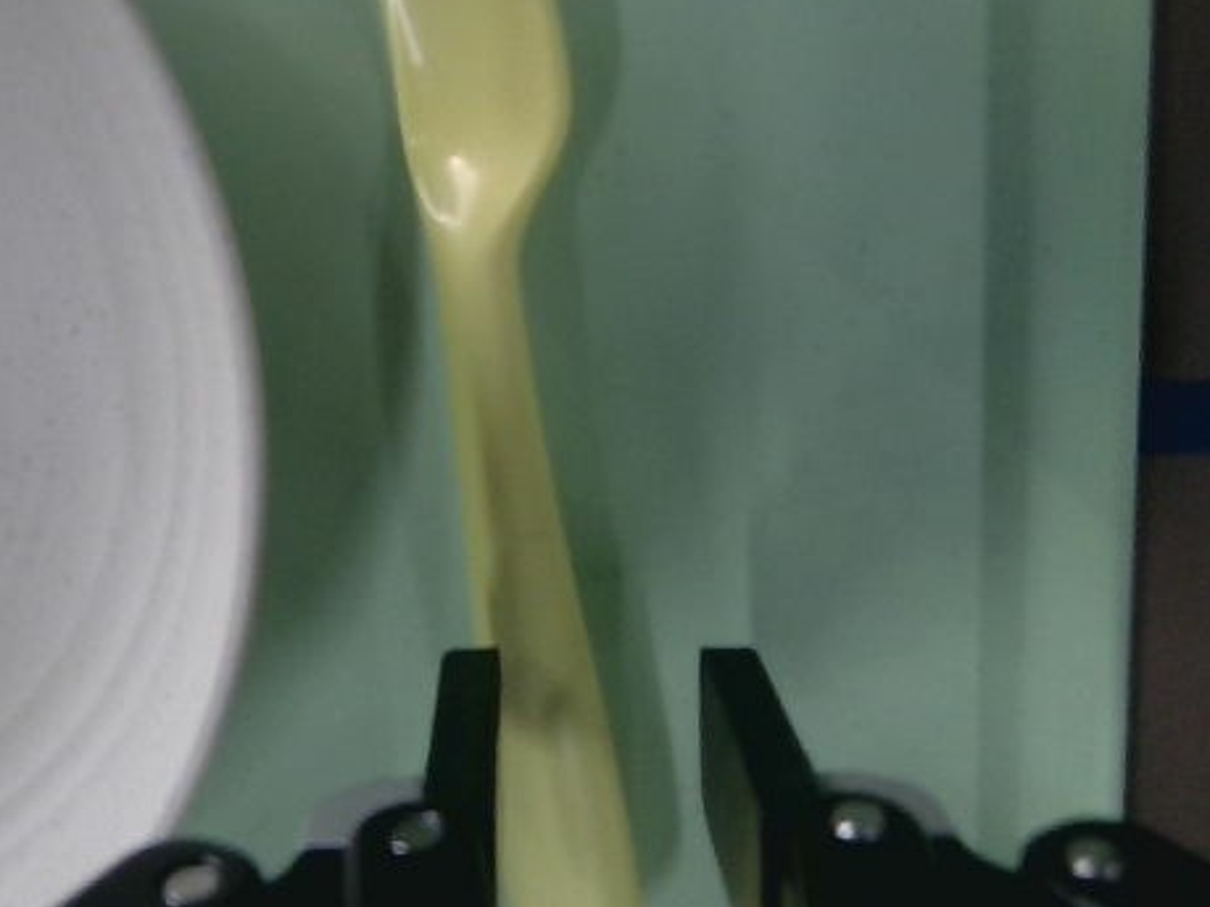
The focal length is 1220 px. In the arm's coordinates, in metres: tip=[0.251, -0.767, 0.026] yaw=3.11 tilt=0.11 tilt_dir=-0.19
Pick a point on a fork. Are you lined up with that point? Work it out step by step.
Fork: pixel (478, 46)
Where the gripper would land: (603, 696)
Gap right in the picture ≈ -0.015 m
Gap up in the picture ≈ 0.090 m
Picture right, in the arm's axes = (cos(yaw), sin(yaw)) = (cos(3.11), sin(3.11)) = (-1.000, 0.032)
Picture up, in the arm's axes = (-sin(yaw), cos(yaw)) = (-0.032, -1.000)
Move = gap right × picture right + gap up × picture up = -0.015 × (-1.000, 0.032) + 0.090 × (-0.032, -1.000) = (0.012, -0.090) m
Goal = tip + move = (0.251, -0.767) + (0.012, -0.090) = (0.263, -0.857) m
Length of the move = √(0.012² + (-0.090)²) = 0.091 m
Lined up (within 0.02 m)? 0.091 ≥ 0.02, so no
